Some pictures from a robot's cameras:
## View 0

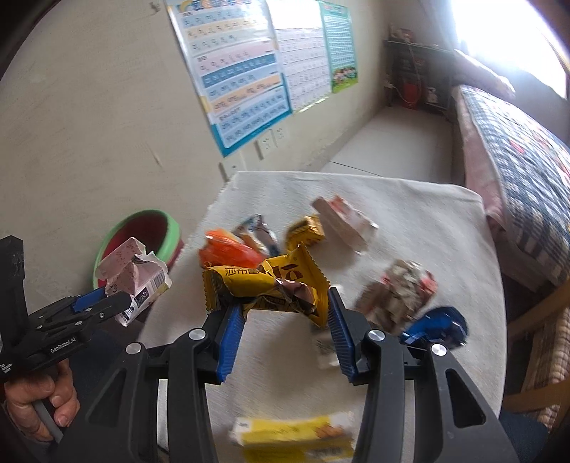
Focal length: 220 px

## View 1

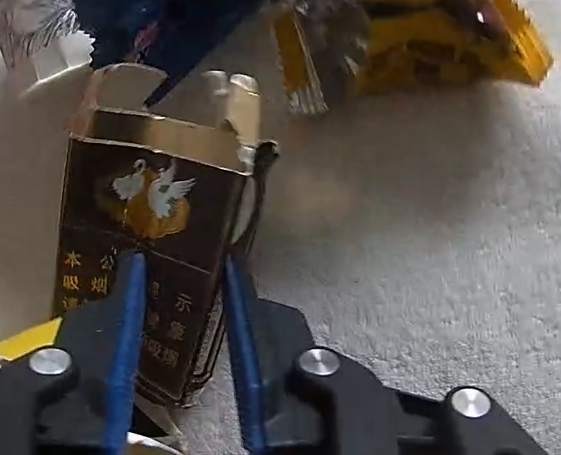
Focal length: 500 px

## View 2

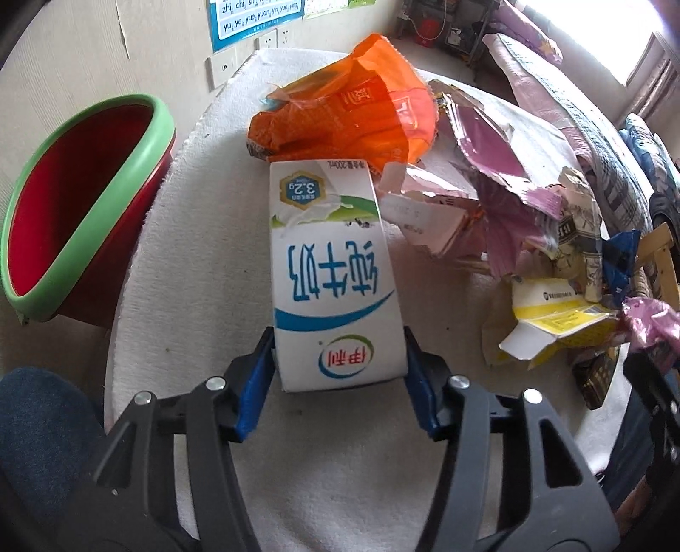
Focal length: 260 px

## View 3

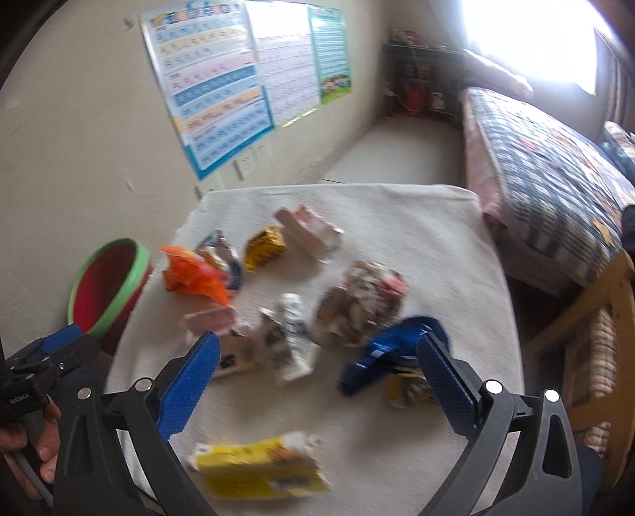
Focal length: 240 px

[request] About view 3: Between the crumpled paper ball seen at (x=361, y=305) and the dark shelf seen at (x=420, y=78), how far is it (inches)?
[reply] Approximately 94.7 inches.
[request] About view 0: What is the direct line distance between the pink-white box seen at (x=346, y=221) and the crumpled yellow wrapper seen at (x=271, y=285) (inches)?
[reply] Straight line: 8.5 inches.
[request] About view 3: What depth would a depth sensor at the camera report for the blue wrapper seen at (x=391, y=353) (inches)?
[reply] 7.4 inches, roughly.
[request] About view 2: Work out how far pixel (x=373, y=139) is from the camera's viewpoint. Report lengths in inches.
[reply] Approximately 5.9 inches.
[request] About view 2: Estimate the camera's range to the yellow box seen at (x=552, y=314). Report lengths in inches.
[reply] I'd estimate 4.5 inches.
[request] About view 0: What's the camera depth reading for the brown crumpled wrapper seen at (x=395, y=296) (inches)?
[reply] It's about 7.9 inches away.
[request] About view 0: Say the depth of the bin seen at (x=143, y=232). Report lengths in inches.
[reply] It's 17.8 inches away.
